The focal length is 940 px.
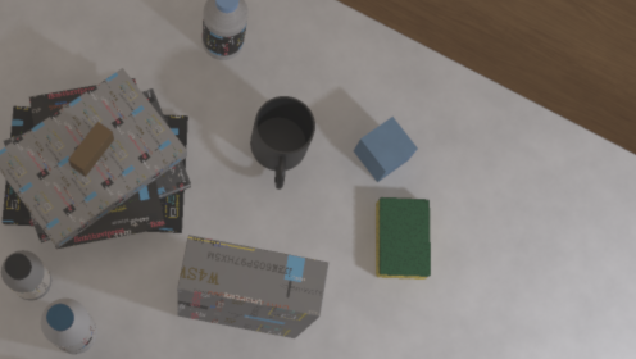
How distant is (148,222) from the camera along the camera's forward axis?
119.4 cm

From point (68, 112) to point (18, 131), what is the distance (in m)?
0.092

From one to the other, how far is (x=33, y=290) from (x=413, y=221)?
499 millimetres

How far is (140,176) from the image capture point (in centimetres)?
118.1

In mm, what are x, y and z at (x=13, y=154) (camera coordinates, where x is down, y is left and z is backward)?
(-32, 384, -1165)

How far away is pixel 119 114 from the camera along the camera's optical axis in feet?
3.934

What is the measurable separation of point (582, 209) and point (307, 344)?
429 millimetres

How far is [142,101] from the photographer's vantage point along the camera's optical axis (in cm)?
120.8

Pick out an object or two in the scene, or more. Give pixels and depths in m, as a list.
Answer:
- bottle (225, 25): 1.219 m
- mug (282, 133): 1.293 m
- sponge (403, 239): 1.252 m

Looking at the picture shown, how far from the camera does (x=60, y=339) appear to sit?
106.1 cm

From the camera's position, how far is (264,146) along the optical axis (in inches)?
47.56

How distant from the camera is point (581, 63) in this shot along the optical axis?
2094 mm

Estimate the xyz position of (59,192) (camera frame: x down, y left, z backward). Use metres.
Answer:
(0.017, 0.324, -1.161)

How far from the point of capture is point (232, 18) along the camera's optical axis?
121.6 centimetres
